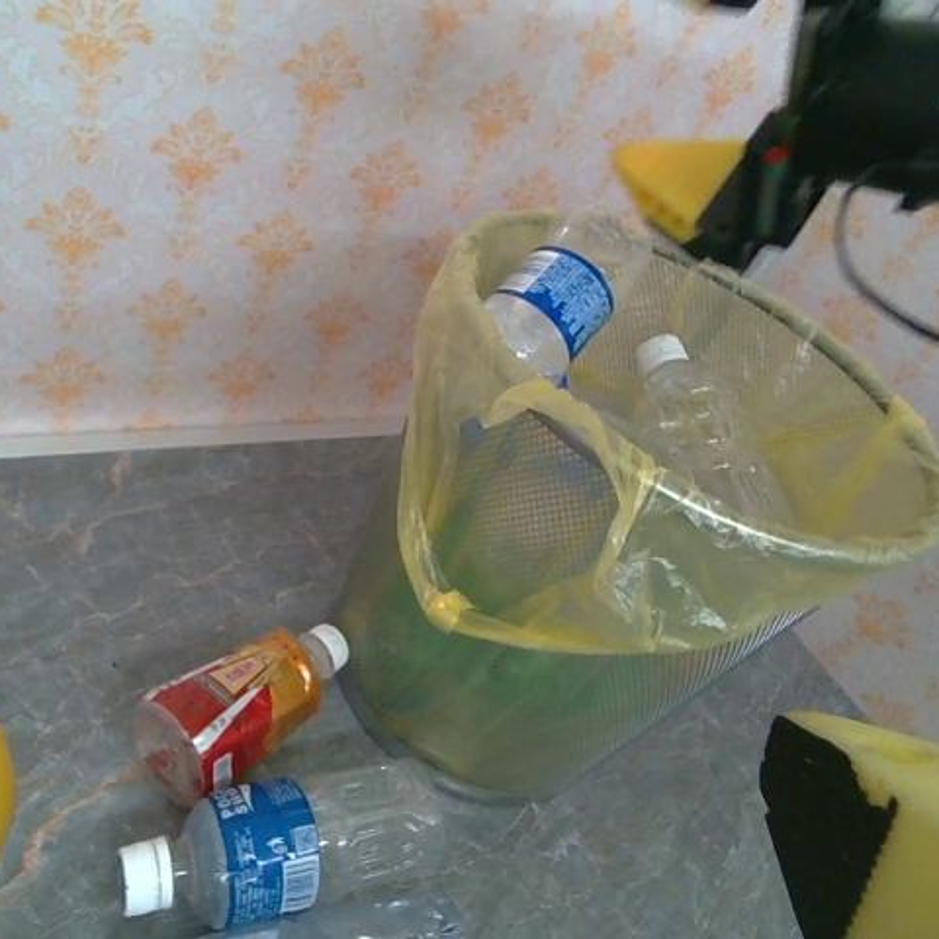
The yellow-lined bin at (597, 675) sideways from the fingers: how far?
From here, 10.3 cm right.

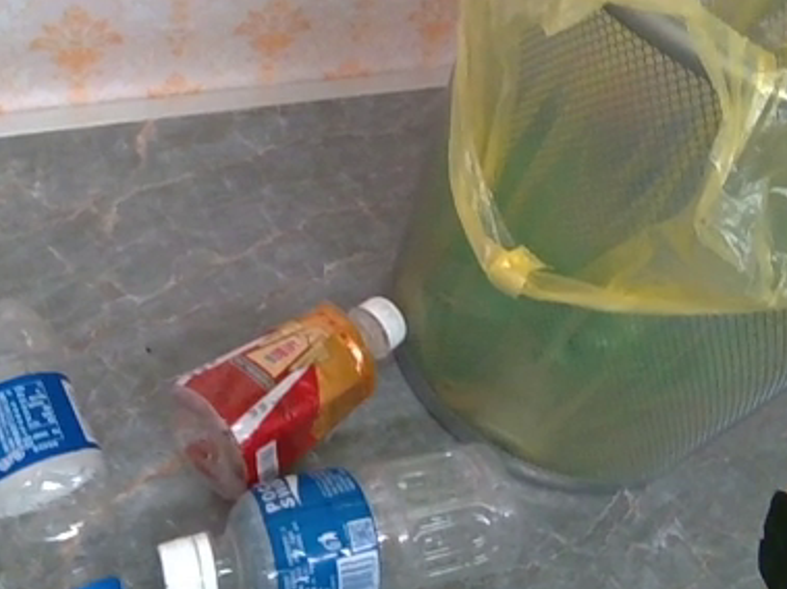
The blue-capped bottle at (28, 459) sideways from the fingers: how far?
From here, 13.9 cm left.

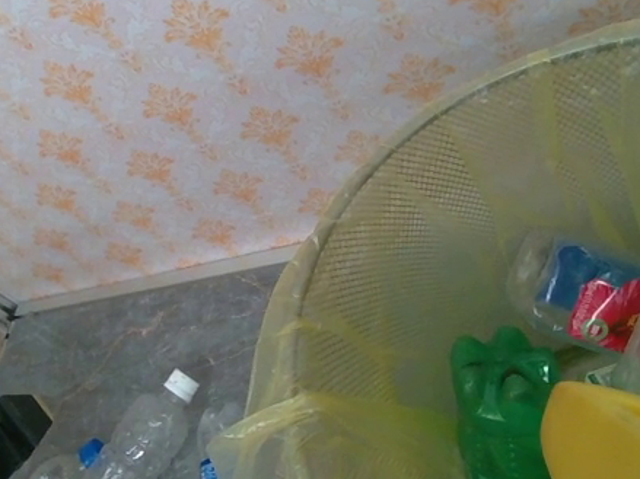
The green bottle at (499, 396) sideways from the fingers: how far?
From here, 13.6 cm right.

